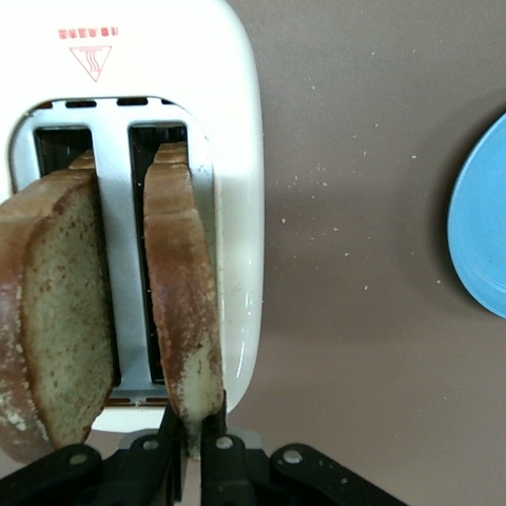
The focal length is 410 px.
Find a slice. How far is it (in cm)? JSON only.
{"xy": [178, 258], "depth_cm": 11.7}
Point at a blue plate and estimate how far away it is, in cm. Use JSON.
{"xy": [504, 200], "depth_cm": 32.7}
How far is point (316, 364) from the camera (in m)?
0.39
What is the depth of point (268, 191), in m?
0.34
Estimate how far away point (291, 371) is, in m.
0.39
